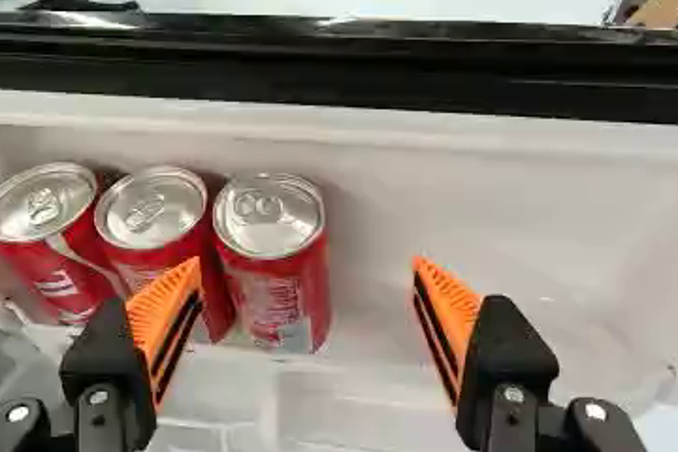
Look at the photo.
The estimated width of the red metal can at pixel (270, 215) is 4.6 centimetres.
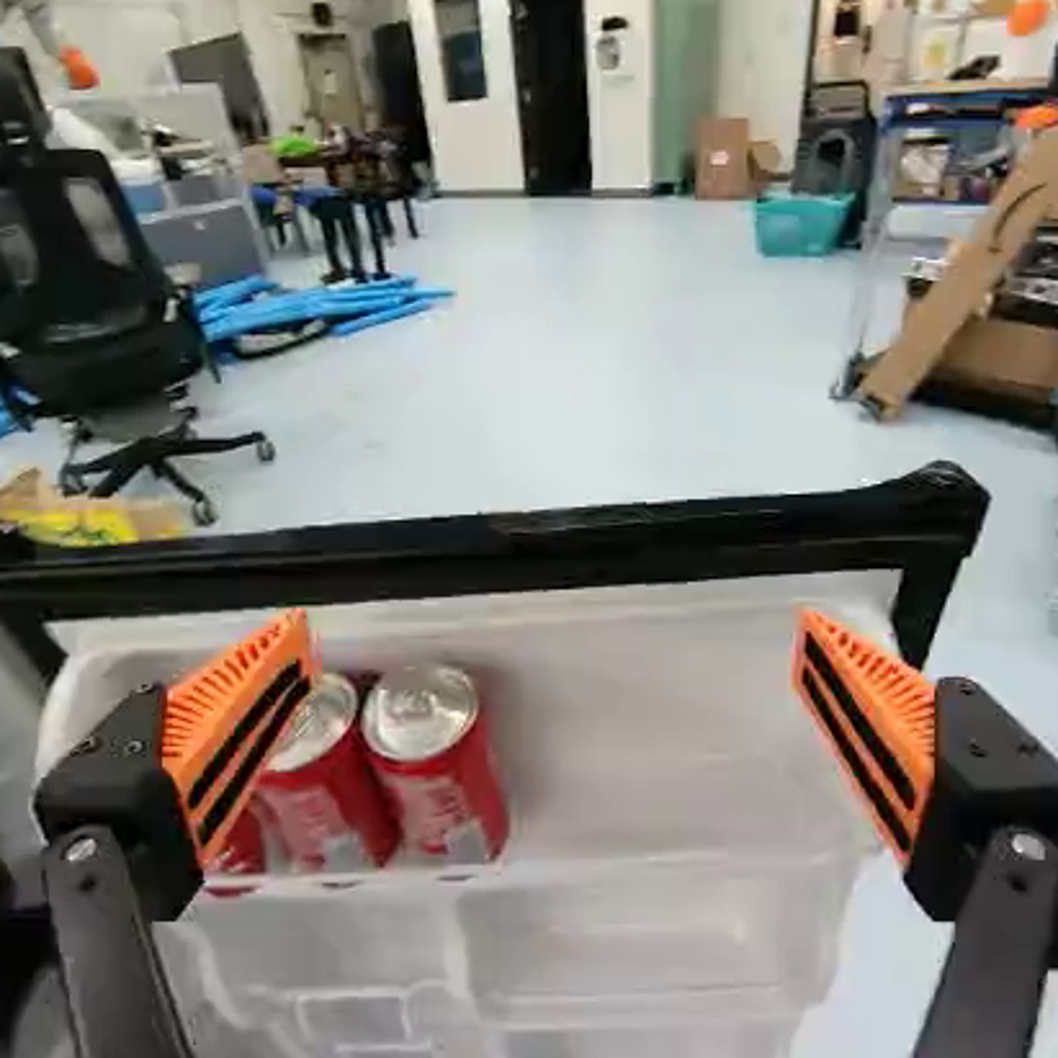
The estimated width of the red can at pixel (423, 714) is 4.8 centimetres.
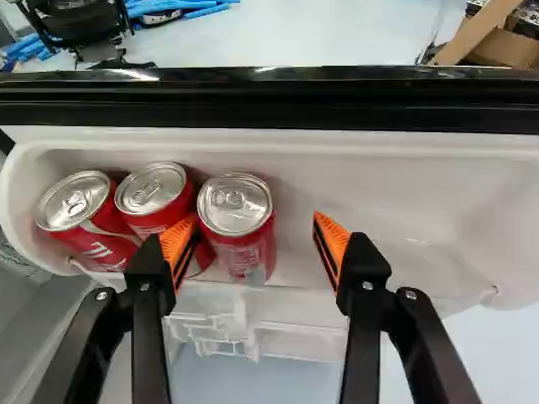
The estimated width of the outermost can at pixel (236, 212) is 4.8 centimetres.
